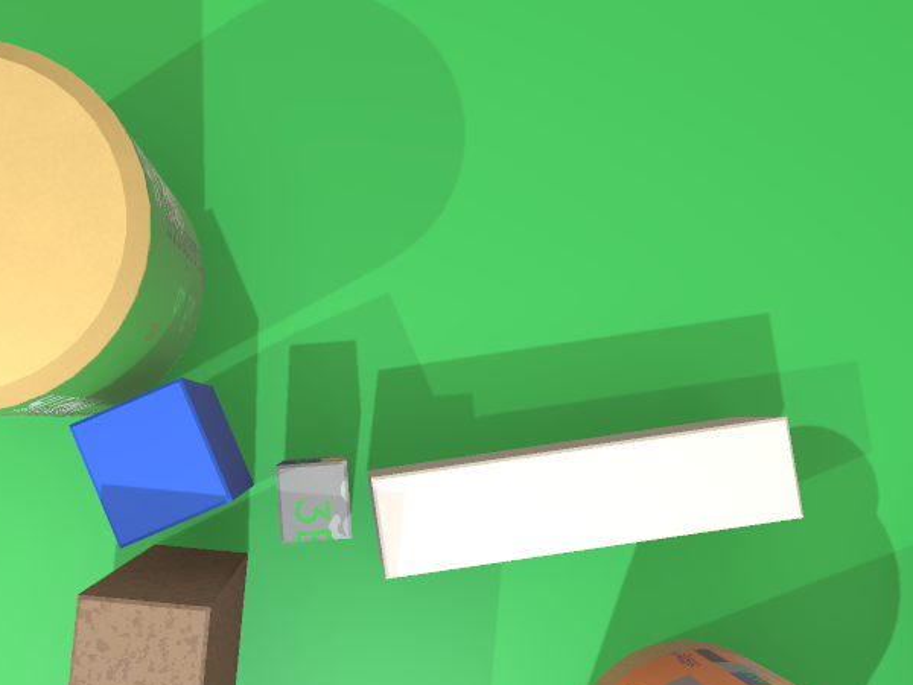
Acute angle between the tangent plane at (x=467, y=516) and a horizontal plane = 0 deg
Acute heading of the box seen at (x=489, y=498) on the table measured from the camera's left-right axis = 9 deg
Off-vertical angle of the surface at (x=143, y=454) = 90 deg
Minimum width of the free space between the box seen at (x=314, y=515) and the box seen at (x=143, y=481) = 0.009 meters
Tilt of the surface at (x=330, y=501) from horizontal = 0 deg
